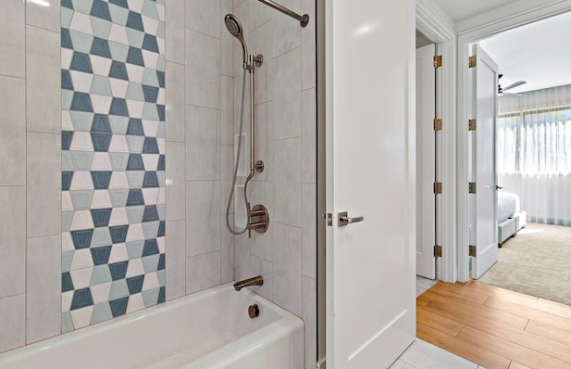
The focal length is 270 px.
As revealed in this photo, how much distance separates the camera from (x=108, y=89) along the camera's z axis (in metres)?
1.34

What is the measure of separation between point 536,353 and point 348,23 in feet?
7.24

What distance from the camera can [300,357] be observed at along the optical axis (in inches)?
52.5

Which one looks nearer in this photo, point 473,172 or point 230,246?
point 230,246

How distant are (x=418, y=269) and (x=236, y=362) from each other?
8.07 feet

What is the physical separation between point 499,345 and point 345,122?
1.80m

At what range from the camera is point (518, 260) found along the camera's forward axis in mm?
3378

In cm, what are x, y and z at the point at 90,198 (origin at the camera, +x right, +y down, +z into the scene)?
(-92, 7, 131)

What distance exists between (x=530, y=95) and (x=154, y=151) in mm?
7360

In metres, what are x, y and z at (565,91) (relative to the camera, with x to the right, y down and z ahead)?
(5.45, -1.81, 5.29)

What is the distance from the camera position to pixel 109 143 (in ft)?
4.44

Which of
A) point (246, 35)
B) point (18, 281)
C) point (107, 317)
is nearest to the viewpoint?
point (18, 281)

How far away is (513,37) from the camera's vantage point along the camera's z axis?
330cm

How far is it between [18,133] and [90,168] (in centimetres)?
27

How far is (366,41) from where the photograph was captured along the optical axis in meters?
1.34

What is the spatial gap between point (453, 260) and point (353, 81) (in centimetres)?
233

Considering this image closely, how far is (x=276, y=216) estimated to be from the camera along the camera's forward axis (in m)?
1.53

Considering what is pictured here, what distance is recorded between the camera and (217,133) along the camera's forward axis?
1.74 meters

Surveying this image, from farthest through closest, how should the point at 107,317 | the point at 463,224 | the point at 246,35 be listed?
the point at 463,224 → the point at 246,35 → the point at 107,317

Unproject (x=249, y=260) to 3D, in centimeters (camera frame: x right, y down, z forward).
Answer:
(-22, 47, 171)

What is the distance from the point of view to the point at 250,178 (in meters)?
1.61

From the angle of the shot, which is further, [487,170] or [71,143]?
[487,170]

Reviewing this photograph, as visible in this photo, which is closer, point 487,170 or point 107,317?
point 107,317
